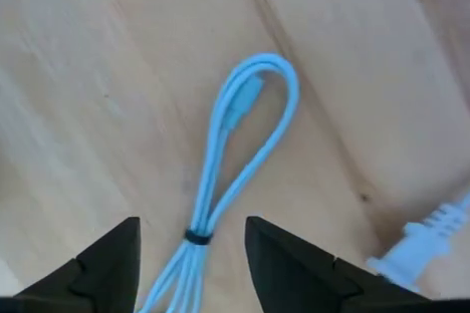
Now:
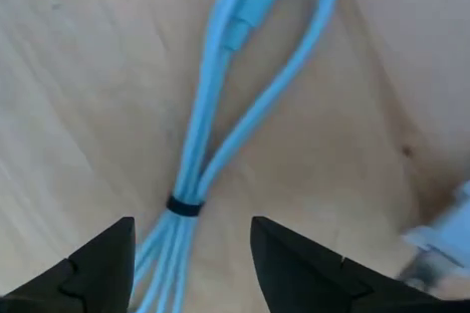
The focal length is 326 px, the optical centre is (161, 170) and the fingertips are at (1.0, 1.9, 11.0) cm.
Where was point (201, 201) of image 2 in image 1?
[210, 233]
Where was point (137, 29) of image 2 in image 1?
[163, 113]
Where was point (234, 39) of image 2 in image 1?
[230, 122]
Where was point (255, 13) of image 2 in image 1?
[245, 104]
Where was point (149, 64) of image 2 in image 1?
[171, 138]
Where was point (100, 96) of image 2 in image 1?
[137, 158]
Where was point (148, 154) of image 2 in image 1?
[171, 199]
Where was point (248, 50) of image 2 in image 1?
[240, 130]
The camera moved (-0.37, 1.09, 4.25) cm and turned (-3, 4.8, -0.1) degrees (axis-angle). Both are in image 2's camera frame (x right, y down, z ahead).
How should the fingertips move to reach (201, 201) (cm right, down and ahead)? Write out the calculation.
Same point in image 1: (210, 233)
Lens distortion: small
Without the rotation = (210, 233) rotated by (3, -4.8, 0.1) degrees = (182, 215)
Parallax in x = 182 - 201 = -19 px
Pixels from centre = 182 - 161 = 21 px
Depth = (focal length × move right - pixels from centre × move ahead) / parallax = (326 × (-0.37) - 21 × 4.25) / (-19) = (-120.62 - 89.25) / (-19) = -209.87 / (-19) = 11.0 cm
Right of the camera = (x - centre x) × depth / focal length = (201 - 161) × 11.0 / 326 = 1.3 cm
Down from the camera = (y - centre y) × depth / focal length = (201 - 170) × 11.0 / 326 = 1.0 cm
From the fingertips = (right, down, depth) - fingertips = (1.3, 1.0, 11.0) - (1.0, 1.9, 11.0) = (0.3, -0.9, 0.0) cm
Would the fingertips close on that exact spot? yes
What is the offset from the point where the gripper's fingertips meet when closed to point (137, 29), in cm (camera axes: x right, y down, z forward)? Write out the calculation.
Same point in image 1: (163, 113)
Lens distortion: small
Without the rotation = (163, 113) rotated by (3, -4.8, 0.1) degrees = (136, 95)
Parallax in y = 95 - 29 = 66 px
Pixels from centre = 95 - 170 = -75 px
Depth = (focal length × move down - pixels from centre × move ahead) / parallax = (326 × 1.09 - (-75) × 4.25) / 66 = (355.34 - (-318.75)) / 66 = 674.09 / 66 = 10.2 cm
Right of the camera = (x - centre x) × depth / focal length = (137 - 161) × 10.2 / 326 = -0.8 cm
Down from the camera = (y - centre y) × depth / focal length = (29 - 170) × 10.2 / 326 = -4.4 cm
From the fingertips = (right, down, depth) - fingertips = (-0.8, -4.4, 10.2) - (1.0, 1.9, 11.0) = (-1.8, -6.3, -0.8) cm
Would the fingertips close on that exact spot? no
